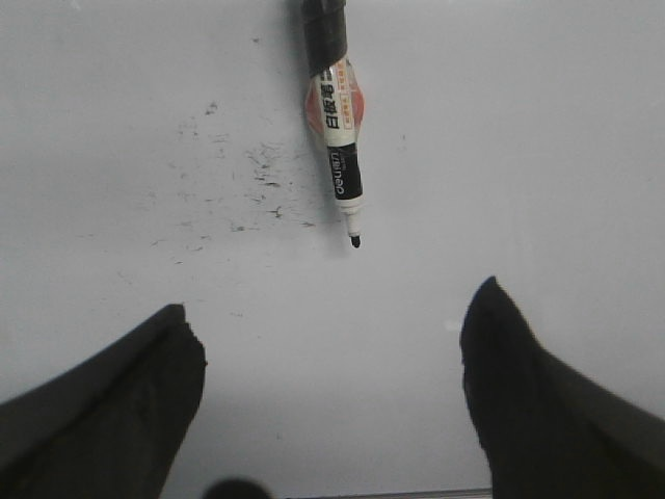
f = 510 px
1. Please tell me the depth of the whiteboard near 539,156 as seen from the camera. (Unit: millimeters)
277 mm
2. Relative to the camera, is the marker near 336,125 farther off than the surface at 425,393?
no
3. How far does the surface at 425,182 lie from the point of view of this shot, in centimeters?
28.1 cm
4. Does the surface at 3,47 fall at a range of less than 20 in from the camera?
yes
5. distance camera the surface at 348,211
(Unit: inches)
10.2 in
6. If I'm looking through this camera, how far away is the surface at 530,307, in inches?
12.5 in
